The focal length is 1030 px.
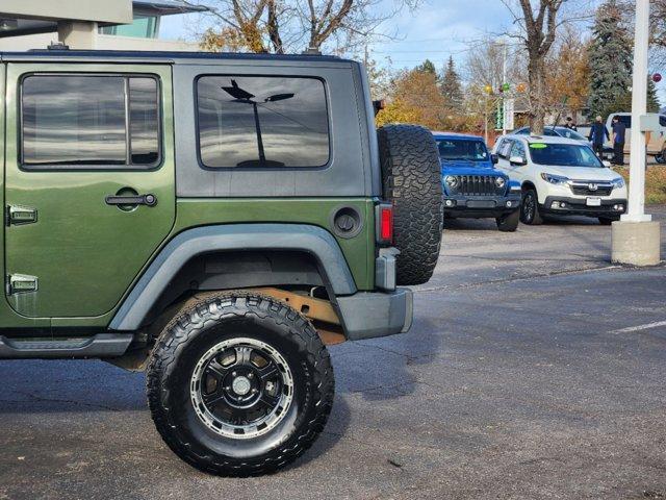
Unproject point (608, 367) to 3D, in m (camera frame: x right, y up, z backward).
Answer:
(2.06, -0.87, -7.70)

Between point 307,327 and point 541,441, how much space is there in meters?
1.59

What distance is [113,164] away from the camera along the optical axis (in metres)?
5.00

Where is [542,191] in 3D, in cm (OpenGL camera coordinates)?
(419, 117, -2058)

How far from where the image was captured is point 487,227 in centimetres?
2109

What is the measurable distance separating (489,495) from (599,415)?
1.78 meters

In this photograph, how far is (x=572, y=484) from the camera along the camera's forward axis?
4906 millimetres

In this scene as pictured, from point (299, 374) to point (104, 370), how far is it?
2.92 meters

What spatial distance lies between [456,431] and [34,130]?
9.26 ft

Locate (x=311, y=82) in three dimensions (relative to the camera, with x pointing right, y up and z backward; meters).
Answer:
(-0.11, 0.84, -5.19)

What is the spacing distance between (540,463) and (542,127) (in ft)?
94.9

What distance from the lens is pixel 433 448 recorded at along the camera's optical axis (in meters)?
5.52

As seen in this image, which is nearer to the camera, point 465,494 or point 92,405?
point 465,494

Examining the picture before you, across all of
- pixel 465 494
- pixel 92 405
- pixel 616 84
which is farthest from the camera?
pixel 616 84

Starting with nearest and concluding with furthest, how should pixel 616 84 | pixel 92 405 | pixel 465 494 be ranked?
pixel 465 494 < pixel 92 405 < pixel 616 84

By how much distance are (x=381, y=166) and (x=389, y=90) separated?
105ft

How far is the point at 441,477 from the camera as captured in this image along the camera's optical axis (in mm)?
5008

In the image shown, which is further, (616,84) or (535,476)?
(616,84)

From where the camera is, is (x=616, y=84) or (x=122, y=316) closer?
(x=122, y=316)

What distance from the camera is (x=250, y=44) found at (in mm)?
25438

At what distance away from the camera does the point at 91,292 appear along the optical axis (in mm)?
5000

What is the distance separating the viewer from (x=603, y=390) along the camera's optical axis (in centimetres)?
696

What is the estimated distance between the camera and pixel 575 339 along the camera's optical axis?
8.91 metres
